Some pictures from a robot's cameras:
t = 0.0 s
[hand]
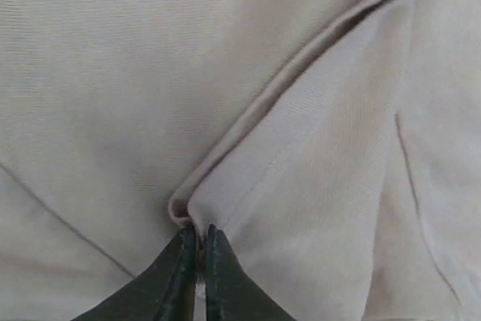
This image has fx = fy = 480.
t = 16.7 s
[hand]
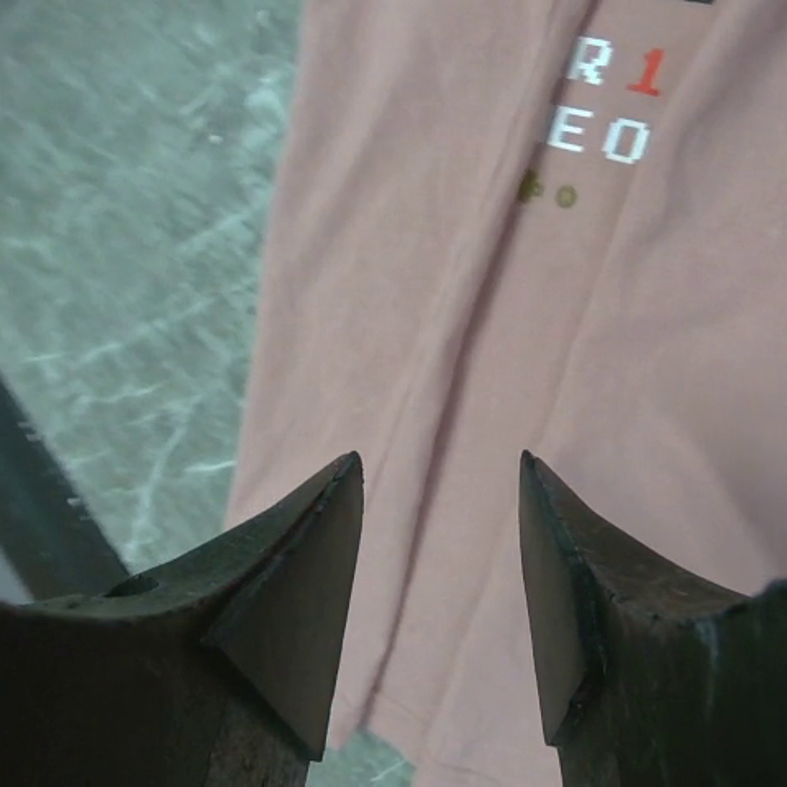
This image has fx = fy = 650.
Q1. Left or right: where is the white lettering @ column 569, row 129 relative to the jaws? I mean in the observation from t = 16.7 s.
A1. Right for the white lettering @ column 569, row 129.

